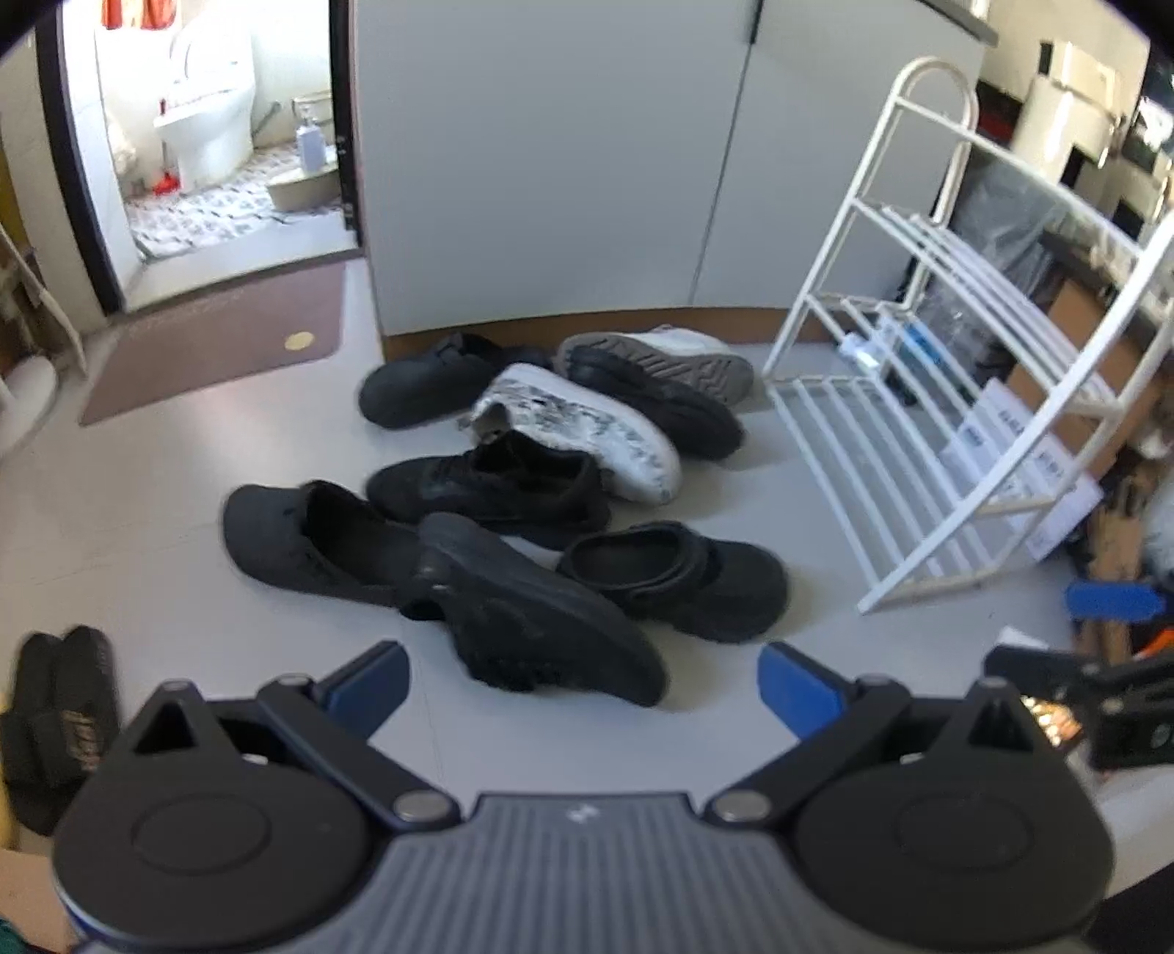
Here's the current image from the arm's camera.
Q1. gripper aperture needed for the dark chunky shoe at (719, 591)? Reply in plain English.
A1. roughly 102 mm

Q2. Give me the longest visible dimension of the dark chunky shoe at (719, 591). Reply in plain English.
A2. That's around 247 mm.

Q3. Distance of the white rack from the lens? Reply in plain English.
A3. About 803 mm.

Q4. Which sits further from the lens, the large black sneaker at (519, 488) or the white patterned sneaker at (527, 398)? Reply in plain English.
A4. The white patterned sneaker.

